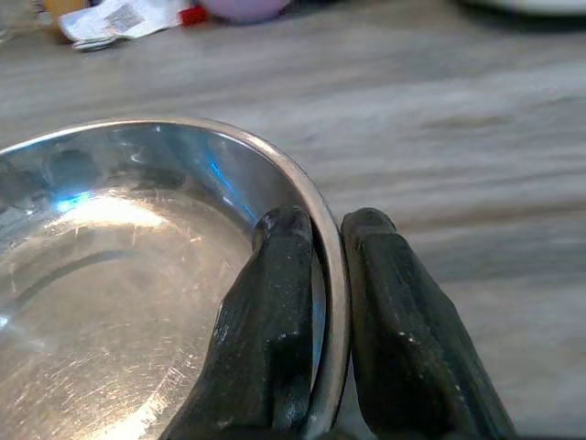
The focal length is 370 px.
For the log: distance between the bowl near x=111, y=303 and the surface at x=227, y=38?
A. 34.7 in
B. 20.8 in
C. 7.5 in
D. 12.5 in
=> D
which one closer to camera, the surface at x=138, y=196 or the bowl near x=111, y=303?
A. the bowl near x=111, y=303
B. the surface at x=138, y=196
=> A
Depth check: is the surface at x=133, y=413 in front of the surface at x=227, y=38 from the camera's point of view?
A. Yes
B. No
=> A
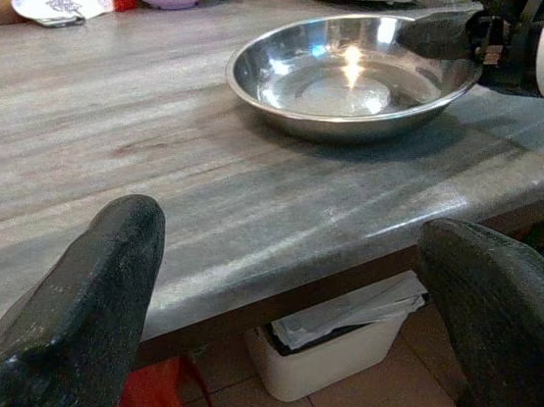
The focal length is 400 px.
For the log: distance between the steel bowl near x=355, y=75 and the surface at x=167, y=126?
A. 5.7 in
B. 11.3 in
C. 2.9 in
=> A
which one closer to camera, the steel bowl near x=355, y=75 or the surface at x=115, y=314?
A. the steel bowl near x=355, y=75
B. the surface at x=115, y=314
=> B
Depth check: is the surface at x=258, y=53 in front of the surface at x=284, y=267 from the camera's point of view?
A. Yes
B. No
=> B
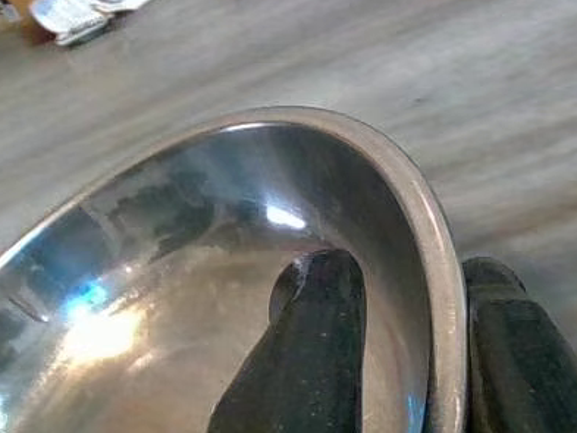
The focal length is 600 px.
For the log: distance between the steel bowl near x=100, y=385 and the surface at x=441, y=141?
A. 2.6 in
B. 4.9 in
C. 0.7 in
D. 1.4 in
=> B
which one closer to camera, the surface at x=104, y=391 or the surface at x=151, y=8?
A. the surface at x=151, y=8
B. the surface at x=104, y=391
=> B
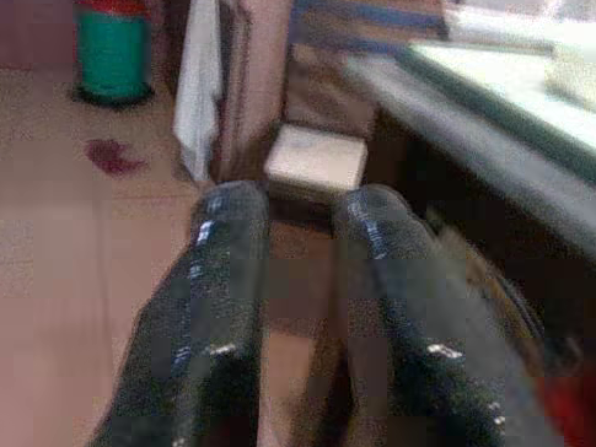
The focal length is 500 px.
For the log: distance between the surface at x=246, y=240 and the surface at x=198, y=80?
A. 54.2 in
B. 25.8 in
=> A
which one closer to camera, the surface at x=200, y=296 or the surface at x=407, y=130?
A. the surface at x=407, y=130
B. the surface at x=200, y=296
=> B
